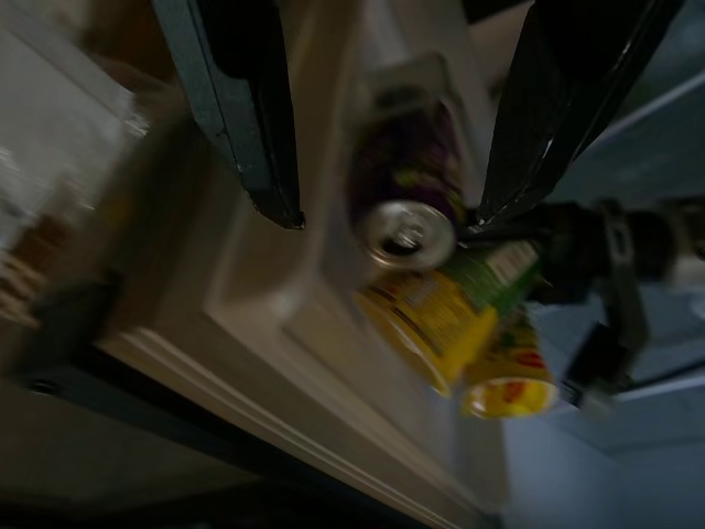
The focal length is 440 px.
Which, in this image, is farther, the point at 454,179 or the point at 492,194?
the point at 454,179

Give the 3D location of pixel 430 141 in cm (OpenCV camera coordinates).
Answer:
(4.0, -7.1, 23.1)

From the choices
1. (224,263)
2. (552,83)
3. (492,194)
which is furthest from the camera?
(224,263)

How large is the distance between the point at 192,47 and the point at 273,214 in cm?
4.0

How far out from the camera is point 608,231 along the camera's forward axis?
0.265 metres

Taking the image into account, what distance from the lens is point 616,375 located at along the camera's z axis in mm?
246

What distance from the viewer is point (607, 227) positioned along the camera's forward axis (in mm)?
266

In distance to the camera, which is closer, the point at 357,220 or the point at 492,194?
the point at 492,194

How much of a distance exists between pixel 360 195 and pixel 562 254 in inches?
5.40

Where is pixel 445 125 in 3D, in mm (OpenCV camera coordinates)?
(50, -83, 240)

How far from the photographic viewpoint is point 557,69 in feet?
0.225

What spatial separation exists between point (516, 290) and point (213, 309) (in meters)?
0.189

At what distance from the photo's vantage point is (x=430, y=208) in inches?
8.21

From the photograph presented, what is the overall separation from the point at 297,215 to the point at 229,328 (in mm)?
71

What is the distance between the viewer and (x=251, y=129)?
0.240 ft

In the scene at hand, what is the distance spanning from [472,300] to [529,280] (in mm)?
48

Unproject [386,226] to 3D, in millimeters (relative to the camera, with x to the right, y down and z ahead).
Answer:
(16, -24, 218)

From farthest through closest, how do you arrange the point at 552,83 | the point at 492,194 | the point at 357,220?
the point at 357,220 → the point at 492,194 → the point at 552,83

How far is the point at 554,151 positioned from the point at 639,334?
216 mm

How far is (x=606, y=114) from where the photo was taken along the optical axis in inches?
2.75

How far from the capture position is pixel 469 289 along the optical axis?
253 mm

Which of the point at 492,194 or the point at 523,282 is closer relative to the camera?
the point at 492,194

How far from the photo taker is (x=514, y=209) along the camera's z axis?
9.5 cm
